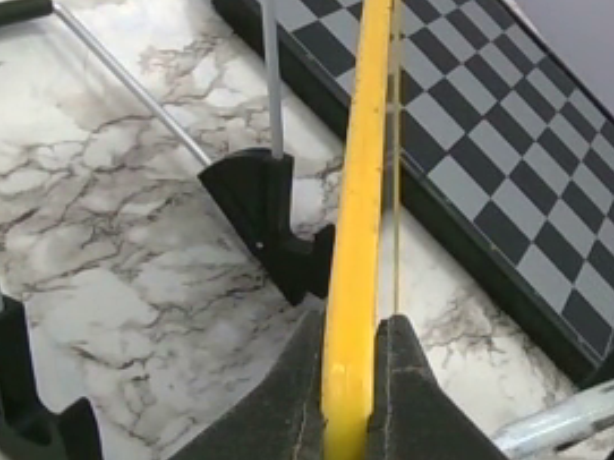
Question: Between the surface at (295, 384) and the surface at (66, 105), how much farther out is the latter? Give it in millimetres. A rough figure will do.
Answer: approx. 272 millimetres

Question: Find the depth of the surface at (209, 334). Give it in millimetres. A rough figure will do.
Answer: approx. 355 millimetres

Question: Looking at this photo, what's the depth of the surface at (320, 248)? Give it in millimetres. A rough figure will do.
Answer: approx. 381 millimetres

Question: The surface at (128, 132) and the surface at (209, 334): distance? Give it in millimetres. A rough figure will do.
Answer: approx. 101 millimetres

